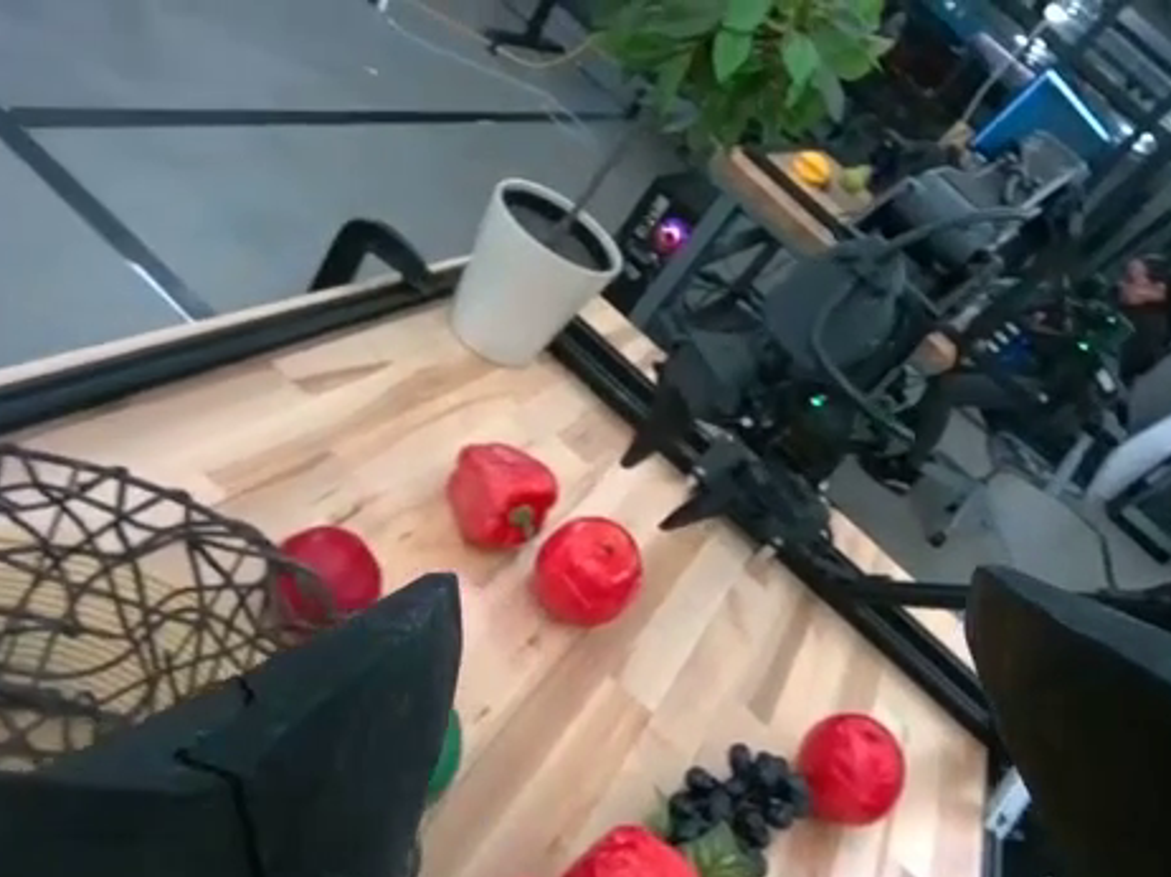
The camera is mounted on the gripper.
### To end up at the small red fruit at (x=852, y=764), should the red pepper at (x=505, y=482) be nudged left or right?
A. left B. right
B

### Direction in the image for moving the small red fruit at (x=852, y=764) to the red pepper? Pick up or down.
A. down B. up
B

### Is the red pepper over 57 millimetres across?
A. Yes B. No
A

